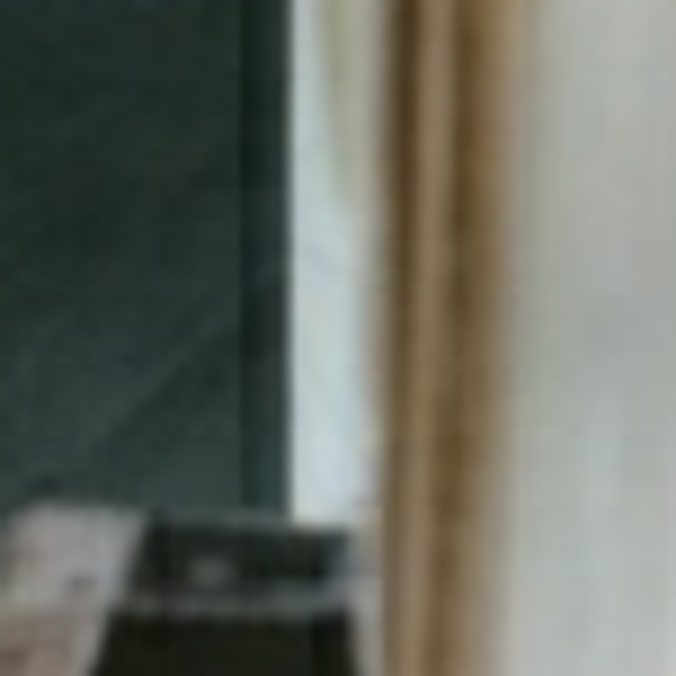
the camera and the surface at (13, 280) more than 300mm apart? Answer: Yes.
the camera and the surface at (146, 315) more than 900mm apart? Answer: No.
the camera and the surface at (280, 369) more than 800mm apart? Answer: No.
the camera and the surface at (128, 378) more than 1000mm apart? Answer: No.
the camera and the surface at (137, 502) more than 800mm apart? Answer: No.
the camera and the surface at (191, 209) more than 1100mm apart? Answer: No.
